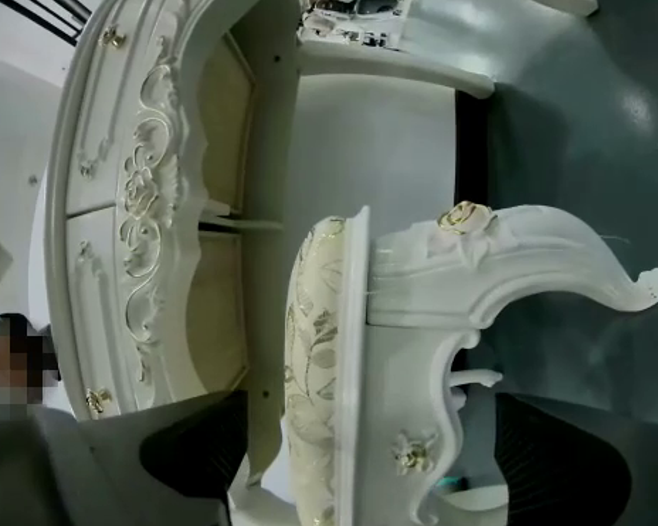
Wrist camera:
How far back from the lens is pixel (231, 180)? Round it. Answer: roughly 17 in
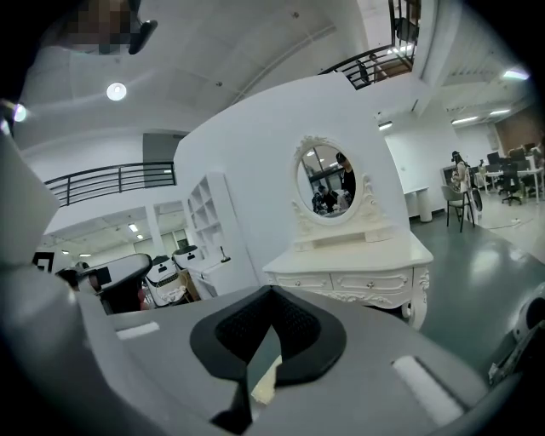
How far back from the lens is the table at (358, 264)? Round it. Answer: roughly 20 in
